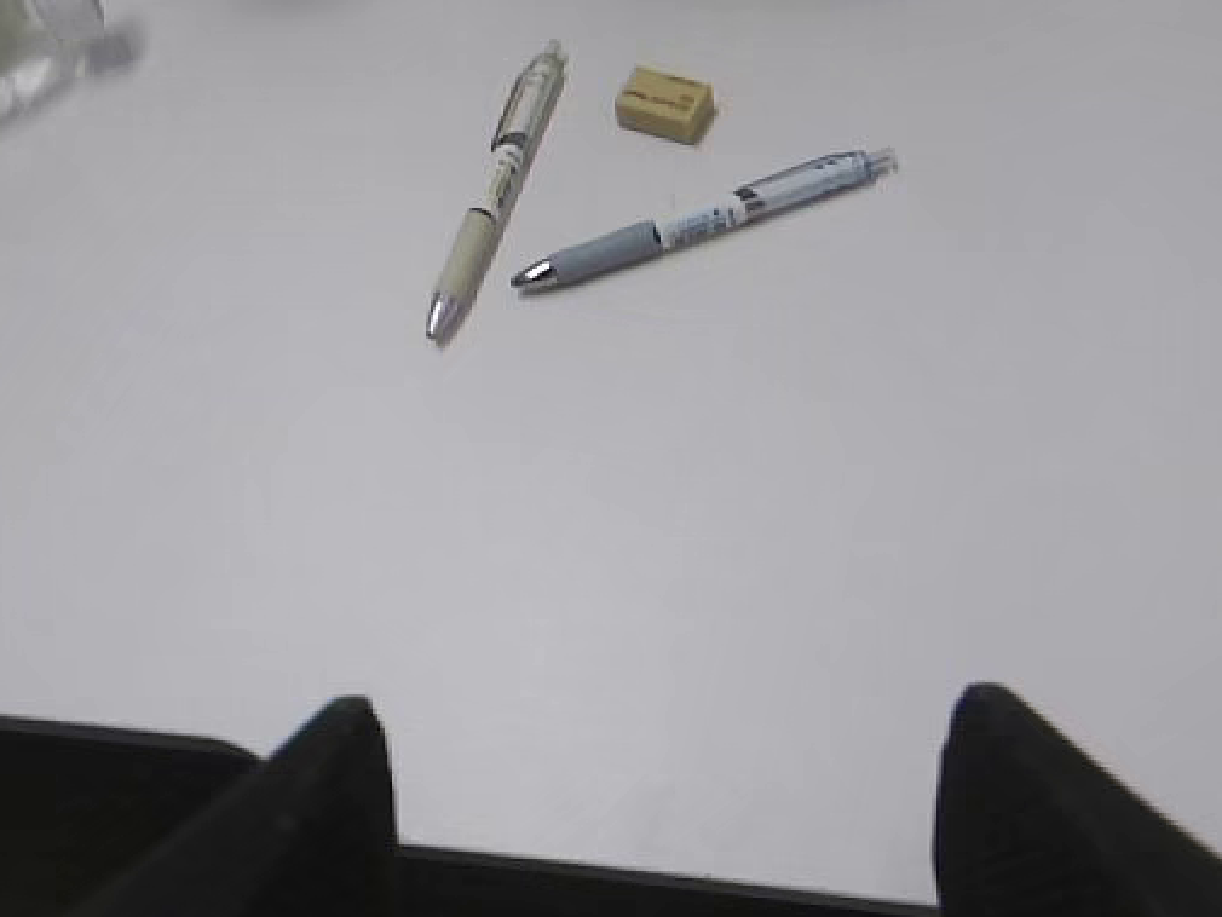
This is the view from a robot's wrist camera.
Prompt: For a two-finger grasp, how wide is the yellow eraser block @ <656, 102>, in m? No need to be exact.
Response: 0.02 m

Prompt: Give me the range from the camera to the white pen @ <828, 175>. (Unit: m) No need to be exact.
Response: 0.42 m

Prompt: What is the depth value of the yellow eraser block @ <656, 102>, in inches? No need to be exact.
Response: 17 in

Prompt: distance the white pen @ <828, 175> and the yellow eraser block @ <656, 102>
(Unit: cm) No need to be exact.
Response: 7 cm

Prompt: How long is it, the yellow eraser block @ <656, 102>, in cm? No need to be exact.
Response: 4 cm

